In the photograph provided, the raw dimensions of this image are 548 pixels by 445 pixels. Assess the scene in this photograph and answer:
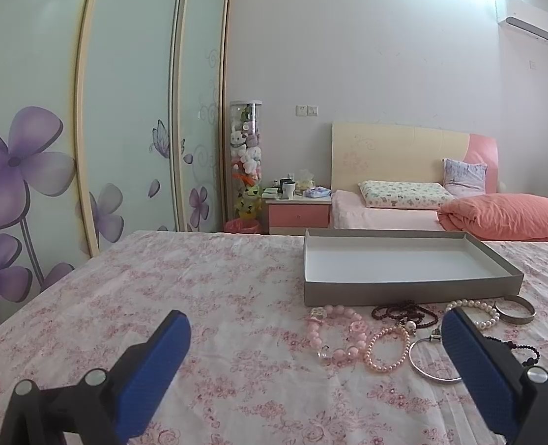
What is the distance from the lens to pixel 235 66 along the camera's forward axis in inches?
87.76

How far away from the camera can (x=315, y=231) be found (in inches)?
21.46

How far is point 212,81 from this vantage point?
2052 millimetres

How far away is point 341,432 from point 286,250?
375 mm

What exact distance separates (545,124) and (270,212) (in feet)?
9.119

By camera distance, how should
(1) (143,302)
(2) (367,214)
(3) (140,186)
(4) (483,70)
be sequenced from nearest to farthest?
(1) (143,302), (3) (140,186), (2) (367,214), (4) (483,70)

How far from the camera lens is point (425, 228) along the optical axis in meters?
1.504

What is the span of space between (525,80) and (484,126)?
74.1cm

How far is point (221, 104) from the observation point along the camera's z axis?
2.294m

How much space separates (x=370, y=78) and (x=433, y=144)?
0.738 m

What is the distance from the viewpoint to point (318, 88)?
2201mm

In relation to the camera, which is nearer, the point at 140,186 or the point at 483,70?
the point at 140,186

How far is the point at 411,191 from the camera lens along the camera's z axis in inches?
76.69

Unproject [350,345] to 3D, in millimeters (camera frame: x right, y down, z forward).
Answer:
(76, 127, 286)

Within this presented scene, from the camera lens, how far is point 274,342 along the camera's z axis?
300 mm

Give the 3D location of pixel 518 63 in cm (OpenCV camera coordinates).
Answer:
(219.4, -153.4, 181.5)

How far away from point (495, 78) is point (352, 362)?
2.865m

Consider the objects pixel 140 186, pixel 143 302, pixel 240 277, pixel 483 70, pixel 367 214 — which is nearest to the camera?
pixel 143 302

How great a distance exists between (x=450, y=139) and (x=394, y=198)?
86.2 cm

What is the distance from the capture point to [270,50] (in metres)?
2.161

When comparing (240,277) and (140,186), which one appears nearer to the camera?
(240,277)

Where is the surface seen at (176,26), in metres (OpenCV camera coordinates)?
(-0.587, -1.088, 1.374)

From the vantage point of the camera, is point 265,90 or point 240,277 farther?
point 265,90
